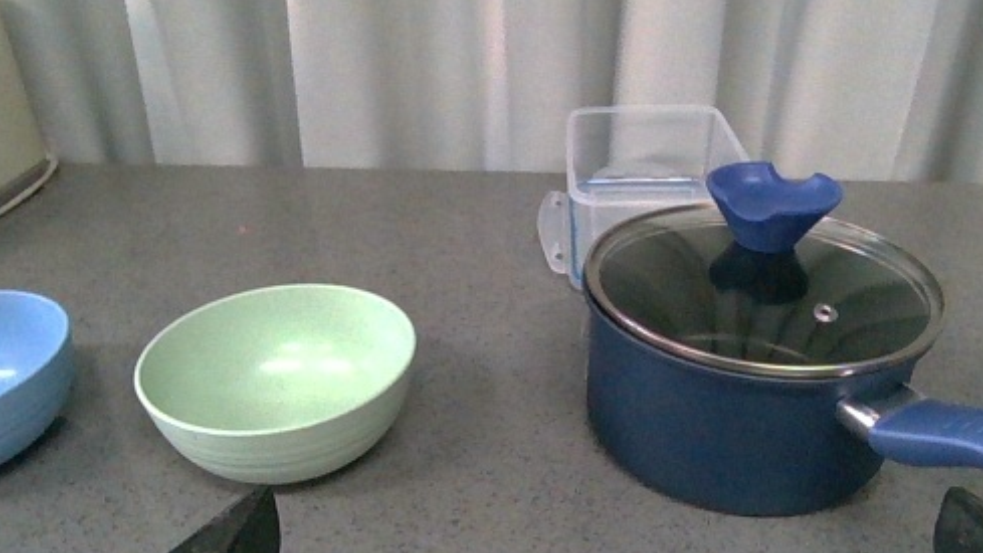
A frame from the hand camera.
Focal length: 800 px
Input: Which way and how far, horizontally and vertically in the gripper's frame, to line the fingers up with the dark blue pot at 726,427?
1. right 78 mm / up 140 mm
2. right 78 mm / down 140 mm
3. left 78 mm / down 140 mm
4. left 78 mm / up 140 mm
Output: 2.
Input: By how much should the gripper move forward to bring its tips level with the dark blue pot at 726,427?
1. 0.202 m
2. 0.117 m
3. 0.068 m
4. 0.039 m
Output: 1.
